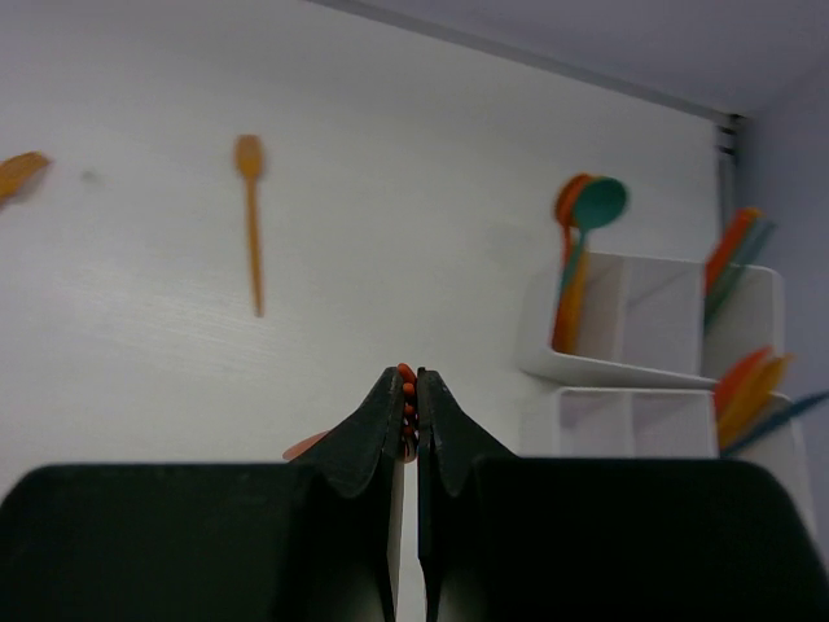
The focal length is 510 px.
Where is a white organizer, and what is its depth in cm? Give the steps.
Pixel: (640, 336)
Edge pixels: (647, 386), (654, 258)
Apparent span = √((654 − 647)² + (386 − 258)²) = 128 px
Physical span ≈ 10.4 cm
Depth = focal length × physical span / apparent span = 510 × 10.4 / 128 = 41.4 cm
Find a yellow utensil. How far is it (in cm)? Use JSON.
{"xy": [249, 148], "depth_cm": 46.4}
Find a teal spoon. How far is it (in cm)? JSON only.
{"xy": [602, 200], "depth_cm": 37.9}
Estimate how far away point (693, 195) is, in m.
0.555
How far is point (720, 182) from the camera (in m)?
0.590
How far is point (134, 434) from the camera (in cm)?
38.4
